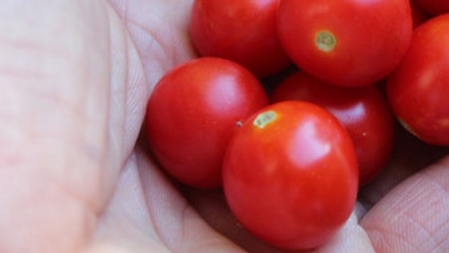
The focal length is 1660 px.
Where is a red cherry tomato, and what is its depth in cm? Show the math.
Pixel: (292, 175)
Endpoints: (287, 102), (295, 248)
Span in pixels = sqrt((295 - 287)**2 + (248 - 102)**2) = 146 px
True span ~ 2.2 cm
Depth = focal length * true span / span in pixels = 1660 * 2.2 / 146 = 25.0 cm
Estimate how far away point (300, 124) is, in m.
0.255
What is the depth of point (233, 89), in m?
0.269
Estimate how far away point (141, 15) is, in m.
0.293
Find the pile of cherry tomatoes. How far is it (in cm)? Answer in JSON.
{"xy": [337, 67], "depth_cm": 26.6}
